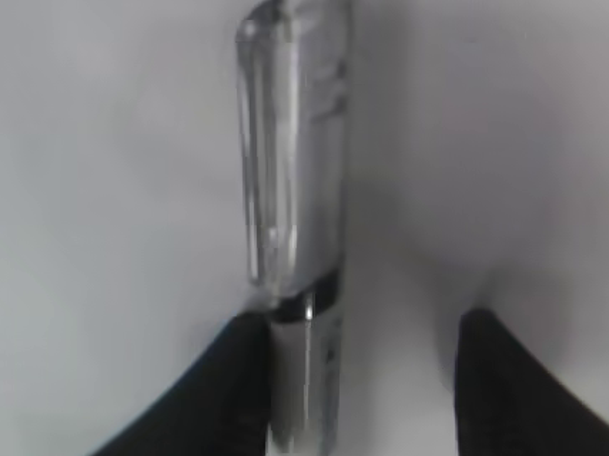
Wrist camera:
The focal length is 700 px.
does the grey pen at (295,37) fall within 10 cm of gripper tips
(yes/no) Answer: yes
